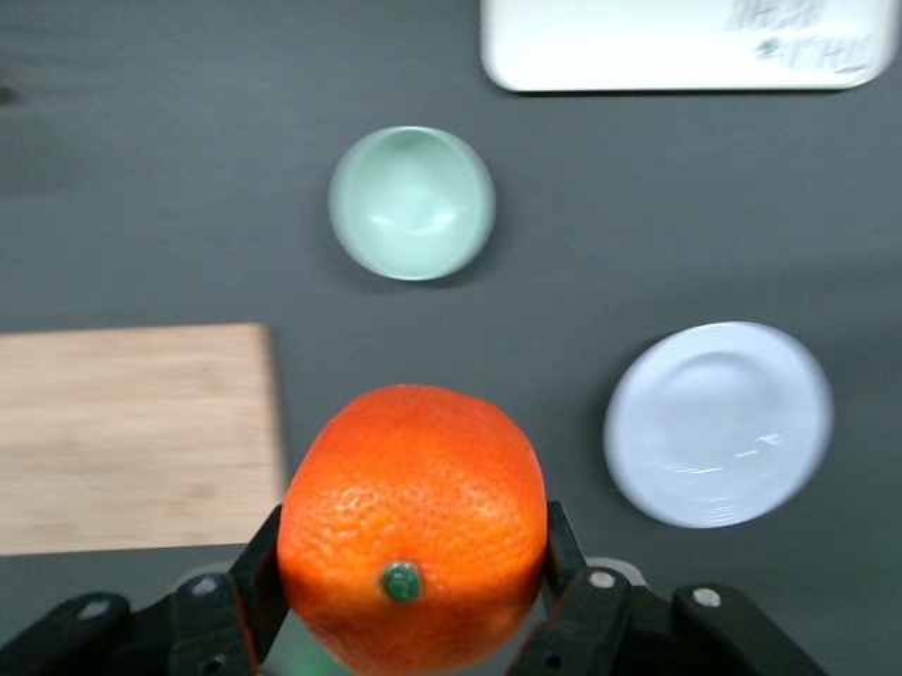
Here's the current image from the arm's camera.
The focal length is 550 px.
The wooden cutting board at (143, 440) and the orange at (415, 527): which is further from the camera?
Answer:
The wooden cutting board is more distant.
